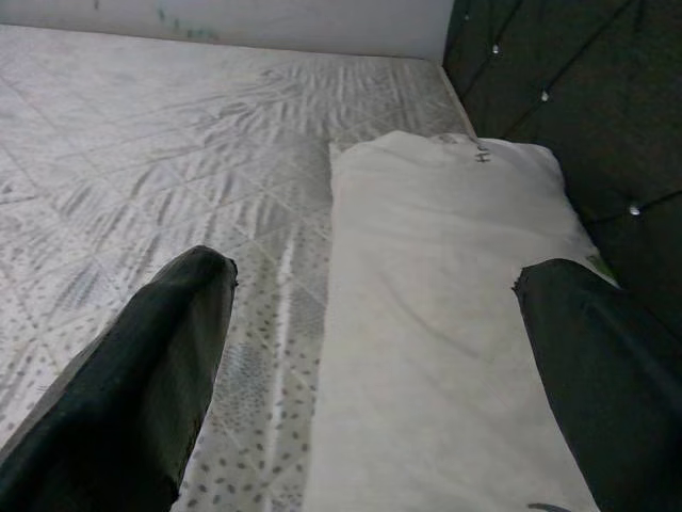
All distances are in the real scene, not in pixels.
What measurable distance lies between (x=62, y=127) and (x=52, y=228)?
1.101ft

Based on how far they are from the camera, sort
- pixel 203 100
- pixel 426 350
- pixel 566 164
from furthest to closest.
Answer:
pixel 203 100
pixel 566 164
pixel 426 350

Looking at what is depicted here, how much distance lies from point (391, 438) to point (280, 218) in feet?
1.493

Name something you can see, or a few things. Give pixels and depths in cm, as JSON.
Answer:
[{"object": "pillow", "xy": [447, 320], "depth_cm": 37.5}]

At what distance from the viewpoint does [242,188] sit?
76.4 cm

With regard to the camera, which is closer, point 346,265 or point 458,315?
point 458,315

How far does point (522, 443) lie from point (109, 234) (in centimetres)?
60.9

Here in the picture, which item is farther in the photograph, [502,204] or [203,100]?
[203,100]

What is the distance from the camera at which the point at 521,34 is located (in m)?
0.760

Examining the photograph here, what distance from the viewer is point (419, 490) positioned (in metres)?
0.307

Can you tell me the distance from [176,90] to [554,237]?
36.69 inches

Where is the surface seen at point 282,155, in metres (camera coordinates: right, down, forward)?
(-0.122, -0.193, 0.857)

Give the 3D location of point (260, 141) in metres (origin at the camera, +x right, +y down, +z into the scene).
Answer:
(-0.172, -0.228, 0.887)

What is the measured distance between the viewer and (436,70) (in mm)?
1229

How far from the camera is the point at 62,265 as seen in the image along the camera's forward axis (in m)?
0.594

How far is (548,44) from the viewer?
67.2 cm

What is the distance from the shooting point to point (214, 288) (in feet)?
0.282

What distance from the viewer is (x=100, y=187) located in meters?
0.730
